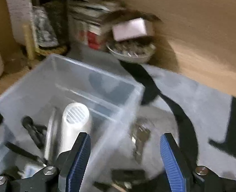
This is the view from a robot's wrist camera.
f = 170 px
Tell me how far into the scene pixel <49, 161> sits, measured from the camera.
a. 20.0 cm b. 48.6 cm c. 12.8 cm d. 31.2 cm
a. 20.0 cm
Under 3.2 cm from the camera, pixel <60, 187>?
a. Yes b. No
b. No
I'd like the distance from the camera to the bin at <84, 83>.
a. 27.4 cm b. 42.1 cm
a. 27.4 cm
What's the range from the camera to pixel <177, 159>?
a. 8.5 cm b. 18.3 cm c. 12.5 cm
a. 8.5 cm
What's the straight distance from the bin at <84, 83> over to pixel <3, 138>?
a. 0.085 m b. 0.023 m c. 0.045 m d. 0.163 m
d. 0.163 m
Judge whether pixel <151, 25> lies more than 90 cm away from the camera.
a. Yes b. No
b. No
